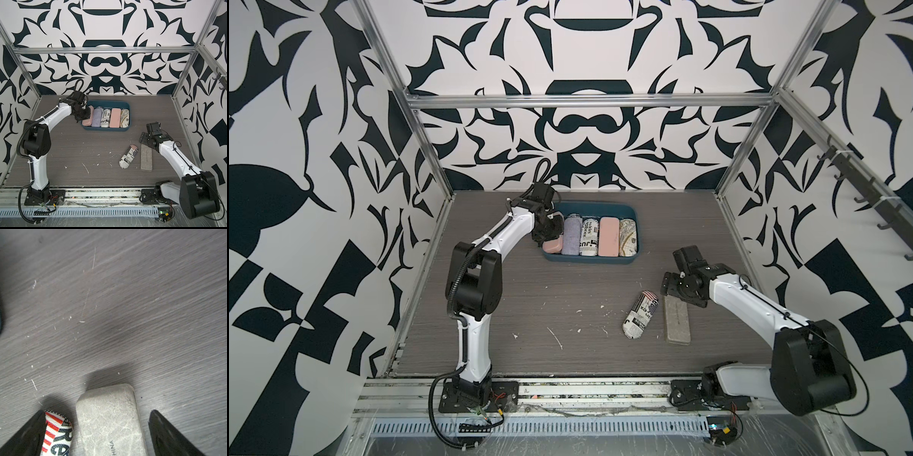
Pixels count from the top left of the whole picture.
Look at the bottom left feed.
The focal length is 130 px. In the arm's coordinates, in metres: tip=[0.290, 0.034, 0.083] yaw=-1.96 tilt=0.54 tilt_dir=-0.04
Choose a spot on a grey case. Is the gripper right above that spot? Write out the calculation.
Grey case: at (110, 426)
Going straight down, the gripper lands at: (108, 396)
Error right in the picture ≈ 0.002 m
Error up in the picture ≈ -0.028 m
Picture right, in the arm's axes = (cos(yaw), sin(yaw)) = (cos(-1.96), sin(-1.96)) = (-0.379, -0.925)
Picture up, in the arm's axes = (-sin(yaw), cos(yaw)) = (0.925, -0.379)
Move = error right × picture right + error up × picture up = 0.002 × (-0.379, -0.925) + (-0.028) × (0.925, -0.379) = (-0.027, 0.009) m
New position = tip + move = (0.290, 0.034) + (-0.027, 0.009) = (0.263, 0.043) m
Distance to move = √((-0.027)² + 0.009²) = 0.028 m
Lined up (within 0.02 m)? 0.028 ≥ 0.02, so no
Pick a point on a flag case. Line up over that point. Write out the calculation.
Flag case: at (58, 431)
Going straight down, the gripper lands at: (108, 396)
Error right in the picture ≈ -0.060 m
Error up in the picture ≈ -0.045 m
Picture right, in the arm's axes = (cos(yaw), sin(yaw)) = (cos(-1.96), sin(-1.96)) = (-0.379, -0.925)
Picture up, in the arm's axes = (-sin(yaw), cos(yaw)) = (0.925, -0.379)
Move = error right × picture right + error up × picture up = -0.060 × (-0.379, -0.925) + (-0.045) × (0.925, -0.379) = (-0.019, 0.073) m
New position = tip + move = (0.290, 0.034) + (-0.019, 0.073) = (0.271, 0.107) m
Distance to move = √((-0.019)² + 0.073²) = 0.075 m
Lined up to begin with (within 0.02 m)? 0.075 ≥ 0.02, so no
